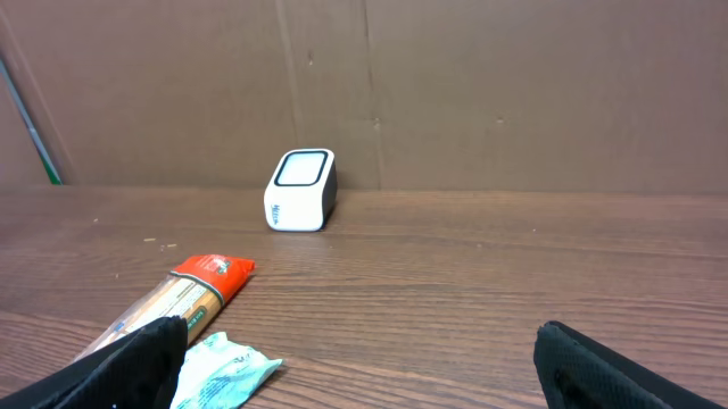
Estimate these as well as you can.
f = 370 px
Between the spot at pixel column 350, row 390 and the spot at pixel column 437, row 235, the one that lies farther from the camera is the spot at pixel column 437, row 235.
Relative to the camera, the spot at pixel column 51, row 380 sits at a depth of 6 cm.
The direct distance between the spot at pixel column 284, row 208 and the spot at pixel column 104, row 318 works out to 25 cm.
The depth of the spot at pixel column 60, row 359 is 36 cm.
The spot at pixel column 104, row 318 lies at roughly 41 cm from the camera.
